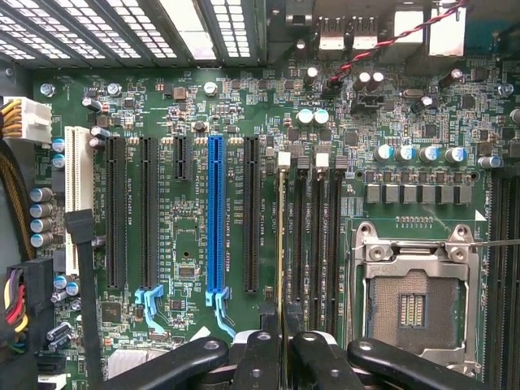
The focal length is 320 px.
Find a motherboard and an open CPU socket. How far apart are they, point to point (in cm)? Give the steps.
Motherboard: at (188, 106), depth ≈ 19.1 cm
Open CPU socket: at (410, 305), depth ≈ 18.6 cm
Difference across the image ≈ 17.7 cm
Depth difference = 19.1 - 18.6 = 0.5 cm
Total distance = sqrt(difference across the image^2 + depth difference^2) = sqrt(17.7^2 + 0.5^2) = 17.7 cm
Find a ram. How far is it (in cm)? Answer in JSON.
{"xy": [281, 243], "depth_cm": 18.4}
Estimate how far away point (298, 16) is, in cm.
16.0
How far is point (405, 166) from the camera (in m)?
0.186
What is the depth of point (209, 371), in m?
0.095
